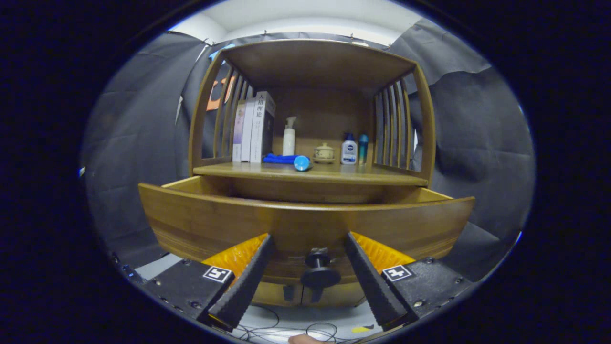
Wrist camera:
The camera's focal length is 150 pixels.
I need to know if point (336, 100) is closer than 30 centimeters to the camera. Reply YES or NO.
NO
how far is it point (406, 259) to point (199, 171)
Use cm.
It's about 37.2 centimeters.
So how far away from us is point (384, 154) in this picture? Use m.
0.503 meters from the camera.
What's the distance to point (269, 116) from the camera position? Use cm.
That's 50.0 centimeters.
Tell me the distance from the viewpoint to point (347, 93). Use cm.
Estimated at 55.5 centimeters.
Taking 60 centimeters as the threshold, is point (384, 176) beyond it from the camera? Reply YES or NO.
NO
